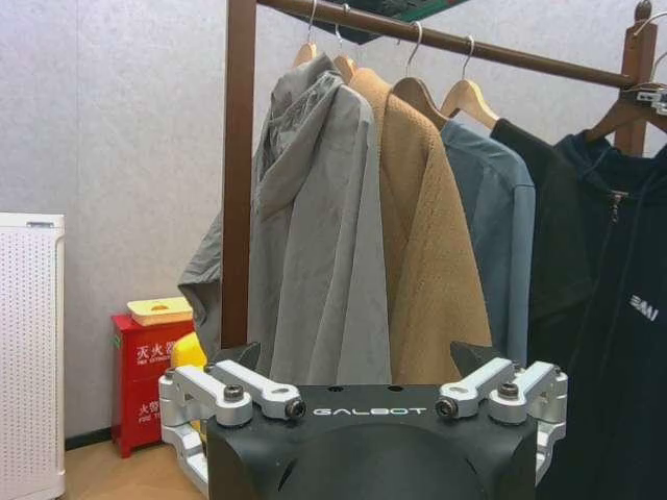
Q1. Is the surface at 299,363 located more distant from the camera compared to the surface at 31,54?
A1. No

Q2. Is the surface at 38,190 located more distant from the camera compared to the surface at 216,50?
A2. No

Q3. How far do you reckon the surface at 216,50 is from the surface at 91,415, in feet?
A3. 6.2

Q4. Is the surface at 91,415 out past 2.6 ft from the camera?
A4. Yes

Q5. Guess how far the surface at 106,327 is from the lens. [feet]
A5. 6.3

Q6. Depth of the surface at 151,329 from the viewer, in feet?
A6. 5.9

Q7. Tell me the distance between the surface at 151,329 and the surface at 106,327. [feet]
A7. 1.0

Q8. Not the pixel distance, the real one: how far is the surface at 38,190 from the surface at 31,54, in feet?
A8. 1.7

